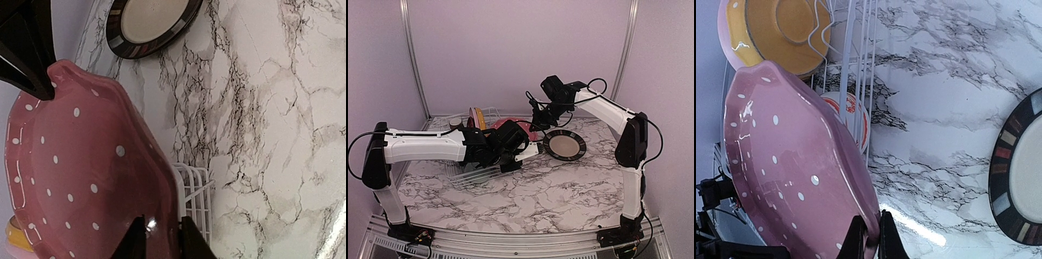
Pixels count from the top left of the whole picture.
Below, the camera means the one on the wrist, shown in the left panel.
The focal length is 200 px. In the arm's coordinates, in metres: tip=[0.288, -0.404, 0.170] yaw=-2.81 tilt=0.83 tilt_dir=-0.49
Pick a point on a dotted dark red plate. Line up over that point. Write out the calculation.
Dotted dark red plate: pixel (81, 176)
Going straight down, the gripper lands at: (242, 181)
Offset right in the image ≈ -0.063 m
Offset up in the image ≈ 0.022 m
Image right, in the arm's axes = (cos(yaw), sin(yaw)) = (cos(-2.81), sin(-2.81)) = (-0.946, -0.326)
Image up, in the arm's axes = (-sin(yaw), cos(yaw)) = (0.326, -0.946)
Move = offset right * image right + offset up * image up = -0.063 * (-0.946, -0.326) + 0.022 * (0.326, -0.946) = (0.067, 0.000) m
Target = tip + move = (0.288, -0.404) + (0.067, 0.000) = (0.355, -0.404) m
Distance to move = sqrt(0.067^2 + 0.000^2) = 0.067 m
Already lined up (within 0.02 m)? 0.067 >= 0.02, so no
